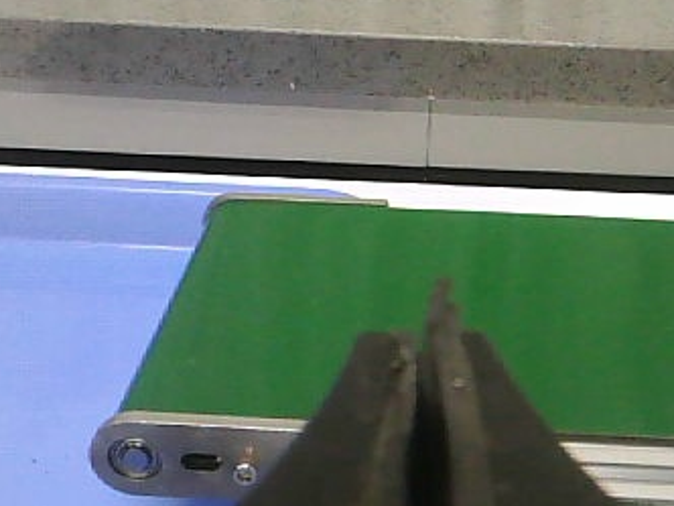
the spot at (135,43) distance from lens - 587 millimetres
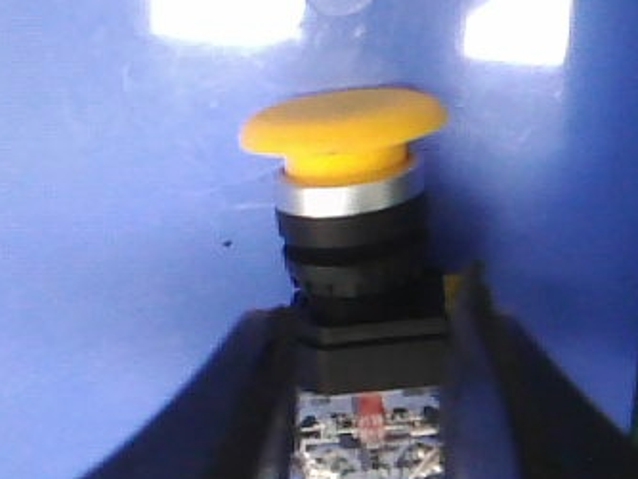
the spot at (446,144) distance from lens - 176 millimetres
